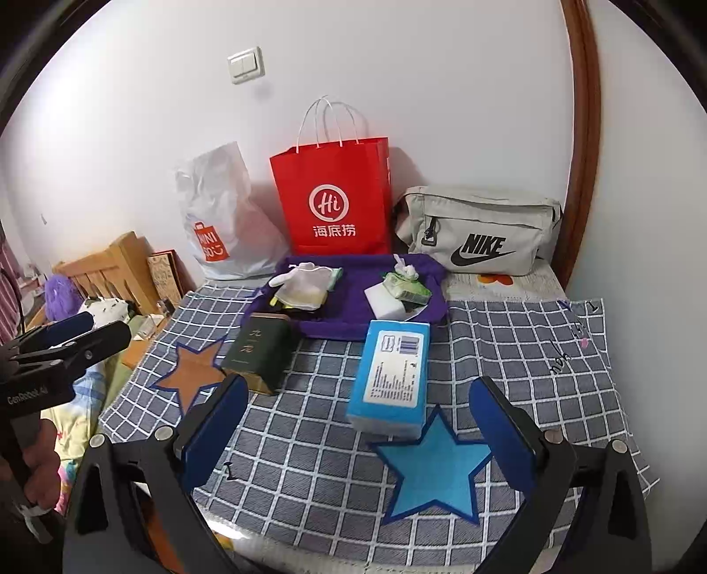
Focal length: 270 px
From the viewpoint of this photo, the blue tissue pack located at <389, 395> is 309 millimeters away.
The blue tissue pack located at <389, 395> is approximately 88 millimeters in width.
